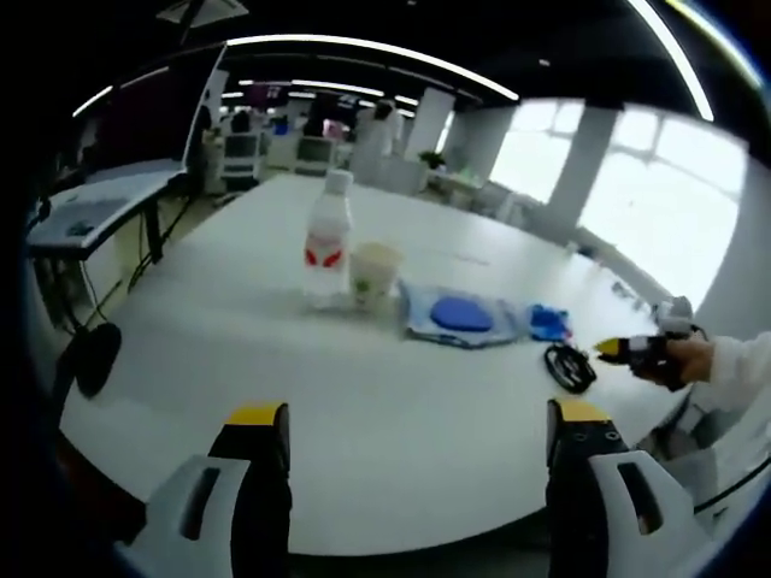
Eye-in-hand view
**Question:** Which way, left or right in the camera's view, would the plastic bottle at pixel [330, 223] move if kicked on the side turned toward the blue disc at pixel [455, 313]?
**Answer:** left

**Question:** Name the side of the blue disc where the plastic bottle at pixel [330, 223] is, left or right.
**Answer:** left

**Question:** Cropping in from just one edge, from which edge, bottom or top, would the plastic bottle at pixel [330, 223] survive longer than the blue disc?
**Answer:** bottom

